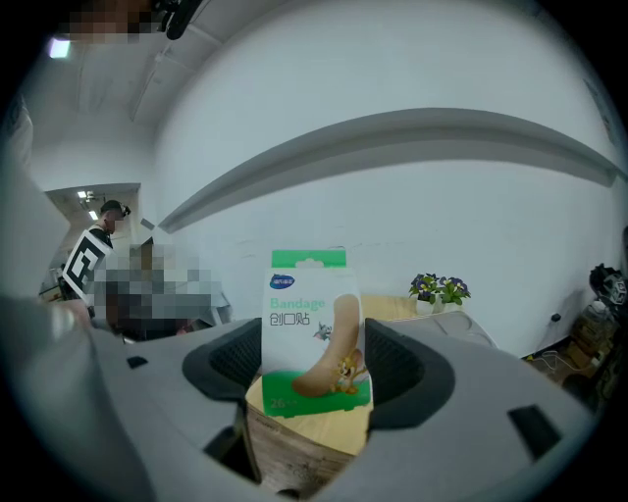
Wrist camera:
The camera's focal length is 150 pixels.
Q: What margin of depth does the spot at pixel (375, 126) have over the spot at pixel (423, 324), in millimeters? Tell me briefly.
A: I'd say 148 mm.
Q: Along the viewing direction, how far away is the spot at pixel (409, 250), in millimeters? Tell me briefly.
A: Close to 582 mm.
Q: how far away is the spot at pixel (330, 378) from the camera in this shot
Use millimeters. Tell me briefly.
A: The depth is 78 mm.
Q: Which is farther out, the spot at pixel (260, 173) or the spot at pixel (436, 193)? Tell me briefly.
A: The spot at pixel (260, 173) is the farther one.
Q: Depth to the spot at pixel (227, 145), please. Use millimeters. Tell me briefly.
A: Its depth is about 669 mm.
